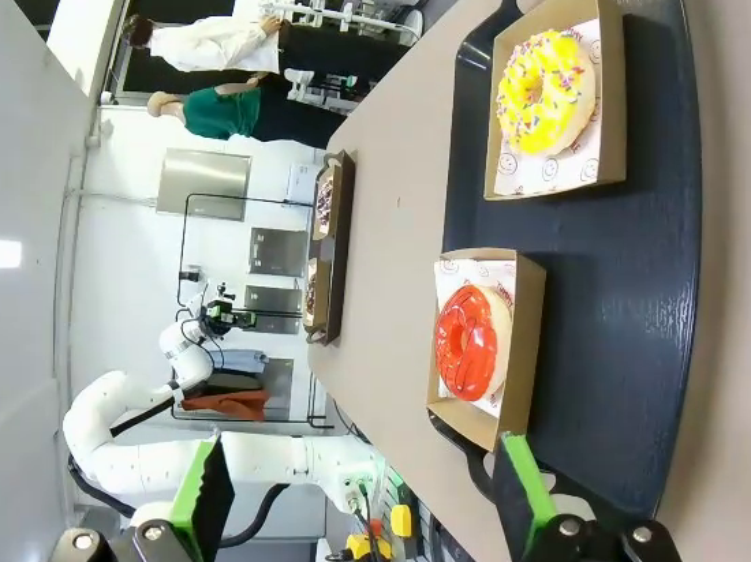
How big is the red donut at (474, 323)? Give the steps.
True size ~ 8.9 cm
Edges: (466, 400), (477, 287)
Apparent size = sqrt((477 - 466)**2 + (400 - 287)**2) = 114 px
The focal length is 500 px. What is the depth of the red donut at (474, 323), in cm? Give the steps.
Distance from the camera = focal length * true size / apparent size = 500 * 8.9 / 114 = 39.0 cm
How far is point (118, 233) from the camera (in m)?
4.011
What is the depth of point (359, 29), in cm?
309.5
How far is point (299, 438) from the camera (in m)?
1.085
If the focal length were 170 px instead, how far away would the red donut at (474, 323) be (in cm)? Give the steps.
Distance from the camera = focal length * true size / apparent size = 170 * 8.9 / 114 = 13.3 cm
